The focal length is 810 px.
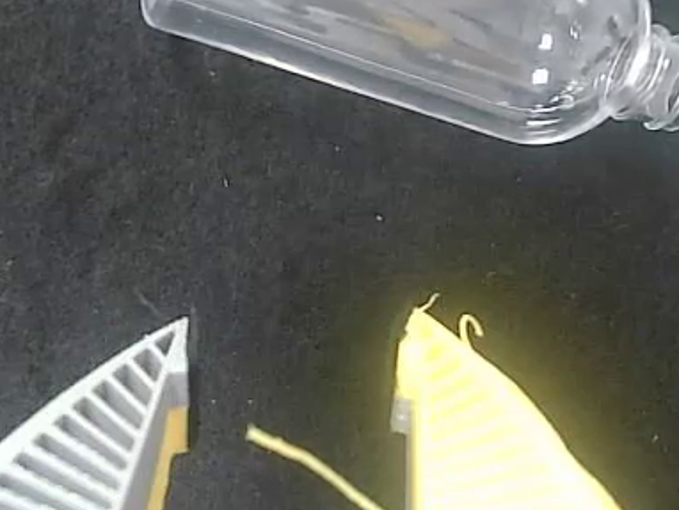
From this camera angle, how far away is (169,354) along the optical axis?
123 millimetres

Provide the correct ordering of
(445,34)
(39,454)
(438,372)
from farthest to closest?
1. (445,34)
2. (438,372)
3. (39,454)

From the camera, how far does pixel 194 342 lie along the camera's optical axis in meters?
0.164

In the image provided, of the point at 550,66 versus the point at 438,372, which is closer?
the point at 438,372

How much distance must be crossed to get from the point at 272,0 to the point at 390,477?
0.335ft

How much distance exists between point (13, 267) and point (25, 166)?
0.022m

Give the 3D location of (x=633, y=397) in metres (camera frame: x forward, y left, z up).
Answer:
(0.188, -0.066, -0.032)

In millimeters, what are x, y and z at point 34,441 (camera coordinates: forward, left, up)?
(99, 38, -23)

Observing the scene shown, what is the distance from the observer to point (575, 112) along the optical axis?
167mm

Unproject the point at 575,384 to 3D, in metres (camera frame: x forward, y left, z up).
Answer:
(0.186, -0.052, -0.029)

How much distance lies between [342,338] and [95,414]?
78 millimetres

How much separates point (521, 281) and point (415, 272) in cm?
2.5

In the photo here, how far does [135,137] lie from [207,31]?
0.028 m

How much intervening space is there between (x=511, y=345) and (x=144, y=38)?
0.347ft

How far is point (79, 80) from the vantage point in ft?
0.558

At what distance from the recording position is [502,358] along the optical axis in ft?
0.602

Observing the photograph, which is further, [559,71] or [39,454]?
[559,71]

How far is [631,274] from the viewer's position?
0.626 ft

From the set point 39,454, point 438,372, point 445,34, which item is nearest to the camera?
point 39,454

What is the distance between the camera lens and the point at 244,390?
173 mm

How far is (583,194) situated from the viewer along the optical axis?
19.0cm

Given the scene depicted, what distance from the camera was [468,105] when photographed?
173mm

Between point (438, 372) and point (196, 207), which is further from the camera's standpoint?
point (196, 207)
